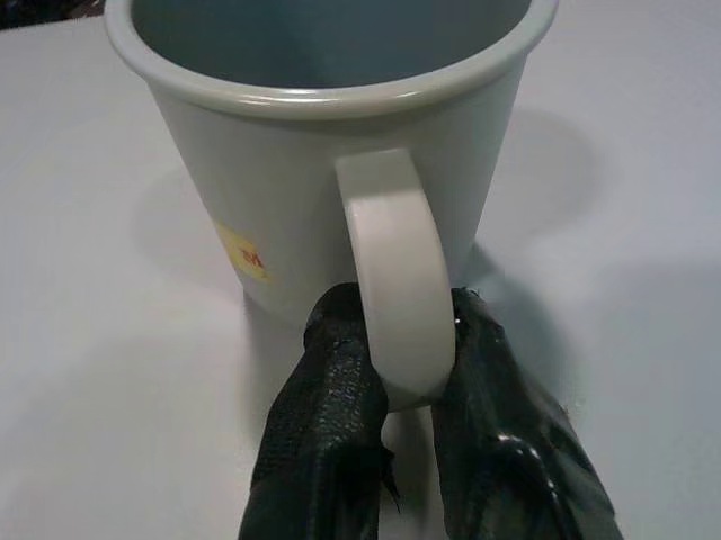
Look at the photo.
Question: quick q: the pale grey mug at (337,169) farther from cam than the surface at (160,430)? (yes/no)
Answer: no

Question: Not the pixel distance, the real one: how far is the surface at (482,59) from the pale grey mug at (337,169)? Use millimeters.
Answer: 29 millimeters or so.

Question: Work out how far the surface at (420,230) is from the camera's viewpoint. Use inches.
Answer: Roughly 2.6 inches from the viewpoint.

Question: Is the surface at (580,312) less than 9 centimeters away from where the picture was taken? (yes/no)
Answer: no

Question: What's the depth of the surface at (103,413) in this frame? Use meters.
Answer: The surface at (103,413) sits about 0.130 meters away.

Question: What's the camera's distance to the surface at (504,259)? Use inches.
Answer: Estimated at 6.2 inches.

